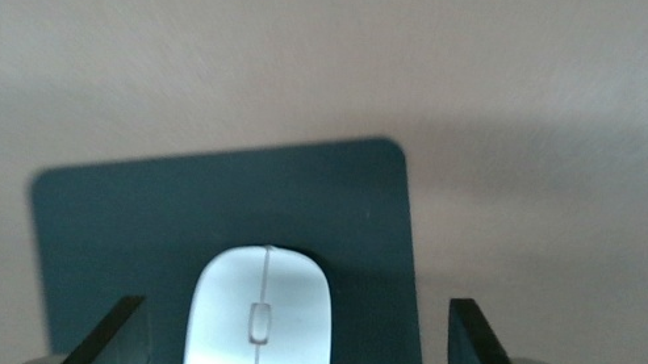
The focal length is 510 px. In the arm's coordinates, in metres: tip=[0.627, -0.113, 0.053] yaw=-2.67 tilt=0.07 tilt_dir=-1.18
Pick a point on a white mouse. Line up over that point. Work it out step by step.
White mouse: pixel (255, 341)
Spot straight below the gripper: (304, 297)
Error right in the picture ≈ -0.018 m
Error up in the picture ≈ -0.016 m
Picture right, in the arm's axes = (cos(yaw), sin(yaw)) = (cos(-2.67), sin(-2.67)) = (-0.891, -0.454)
Picture up, in the arm's axes = (-sin(yaw), cos(yaw)) = (0.454, -0.891)
Move = error right * picture right + error up * picture up = -0.018 * (-0.891, -0.454) + (-0.016) * (0.454, -0.891) = (0.009, 0.022) m
New position = tip + move = (0.627, -0.113) + (0.009, 0.022) = (0.636, -0.091) m
Length of the move = sqrt(0.009^2 + 0.022^2) = 0.024 m
Lined up already (within 0.02 m)? 0.024 >= 0.02, so no
